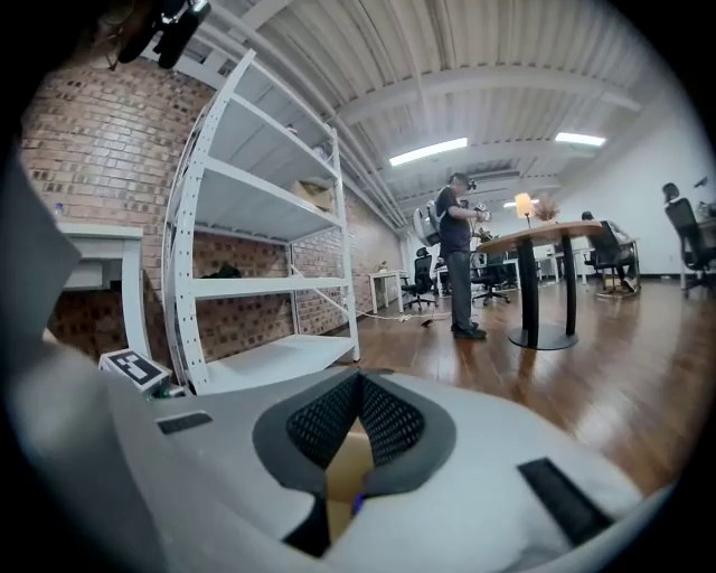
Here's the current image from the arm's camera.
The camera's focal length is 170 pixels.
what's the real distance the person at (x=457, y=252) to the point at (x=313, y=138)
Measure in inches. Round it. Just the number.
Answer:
62
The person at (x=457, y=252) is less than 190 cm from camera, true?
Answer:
Yep
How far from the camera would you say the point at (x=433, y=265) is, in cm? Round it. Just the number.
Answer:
390
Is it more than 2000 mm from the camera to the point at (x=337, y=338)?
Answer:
Nope
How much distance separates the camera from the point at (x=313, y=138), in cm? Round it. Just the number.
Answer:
116
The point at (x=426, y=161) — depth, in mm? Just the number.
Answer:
2635
